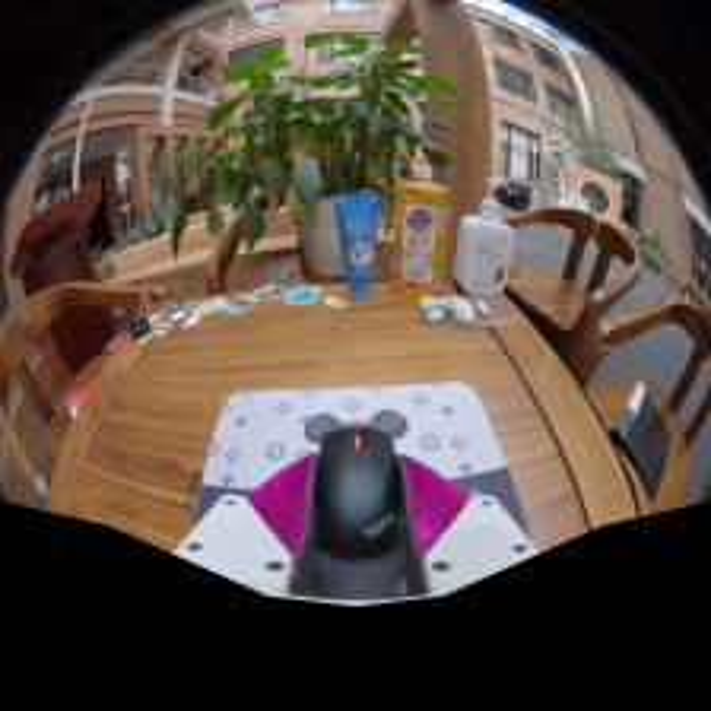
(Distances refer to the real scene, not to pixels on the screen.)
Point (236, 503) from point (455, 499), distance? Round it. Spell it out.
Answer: nine centimetres
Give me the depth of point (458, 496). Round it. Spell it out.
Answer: ten centimetres
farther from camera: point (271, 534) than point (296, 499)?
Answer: no
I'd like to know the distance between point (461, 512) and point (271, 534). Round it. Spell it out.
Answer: seven centimetres
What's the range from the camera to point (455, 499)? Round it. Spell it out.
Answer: ten centimetres
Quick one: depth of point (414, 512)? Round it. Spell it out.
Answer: ten centimetres
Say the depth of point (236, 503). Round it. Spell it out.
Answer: nine centimetres
